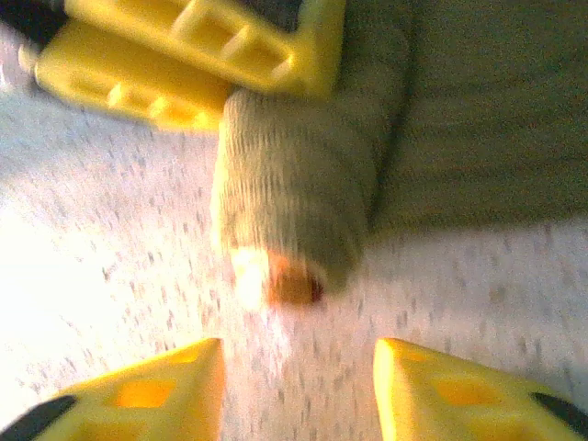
Give me the in-plane correction for aiming the gripper at the roll @ 294,184.
=> 2 millimetres left and 44 millimetres up
Robot, how far forward along the gripper's axis is the roll @ 294,184 from your fingertips?
=> about 9 millimetres
